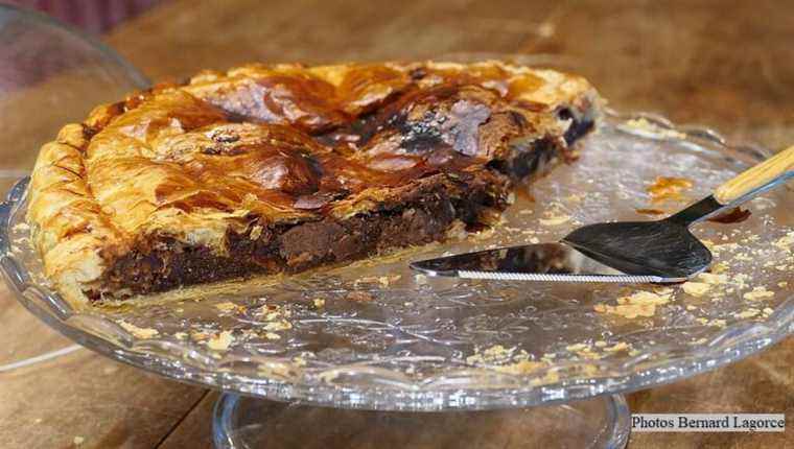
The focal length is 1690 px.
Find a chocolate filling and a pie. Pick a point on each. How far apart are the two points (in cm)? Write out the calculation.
Chocolate filling: pixel (332, 232), depth ≈ 64.2 cm
Pie: pixel (292, 170), depth ≈ 64.0 cm
Offset in the image plane ≈ 2.8 cm
Depth offset = 64.2 - 64.0 = 0.2 cm
Distance = √(offset in the image plane² + depth offset²) = √(2.8² + 0.2²) = 2.8 cm
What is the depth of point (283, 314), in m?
0.591
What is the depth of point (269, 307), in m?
0.598
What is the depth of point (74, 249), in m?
0.589
